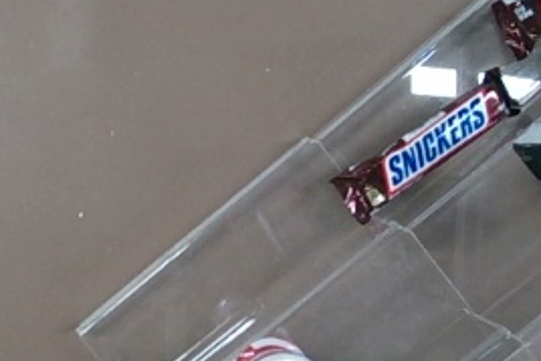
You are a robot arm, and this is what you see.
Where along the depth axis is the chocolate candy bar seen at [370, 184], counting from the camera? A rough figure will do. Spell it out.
Five hundred twenty-four millimetres.
